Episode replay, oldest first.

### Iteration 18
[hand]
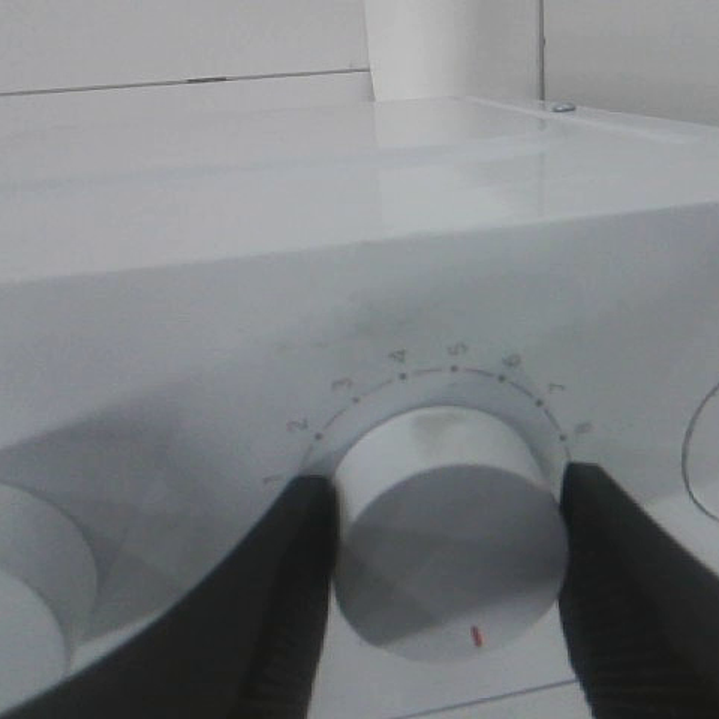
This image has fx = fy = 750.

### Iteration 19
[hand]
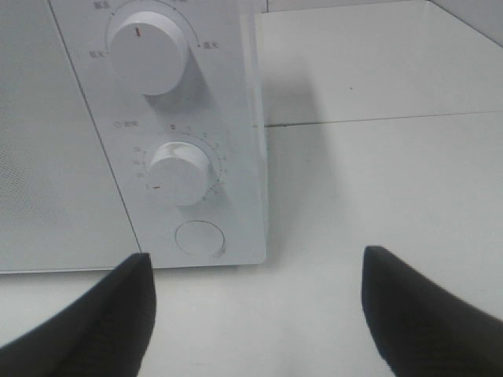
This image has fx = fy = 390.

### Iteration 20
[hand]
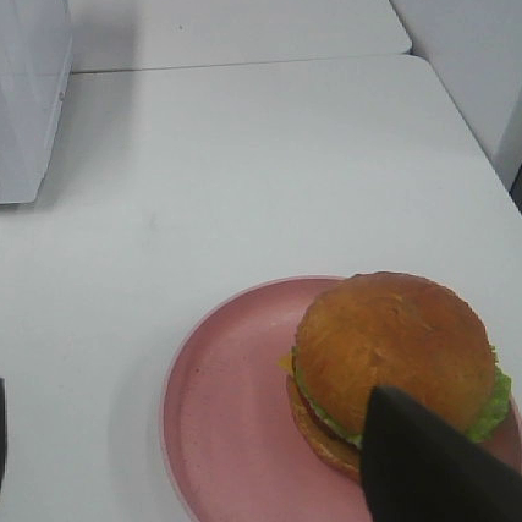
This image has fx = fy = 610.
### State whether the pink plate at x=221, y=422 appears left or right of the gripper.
right

